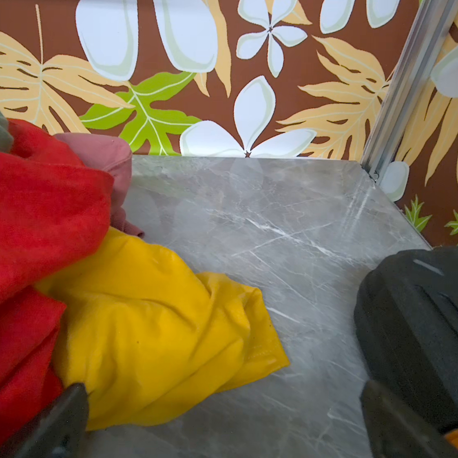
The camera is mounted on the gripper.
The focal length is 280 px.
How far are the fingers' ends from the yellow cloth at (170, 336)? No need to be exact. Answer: Looks like 6 centimeters.
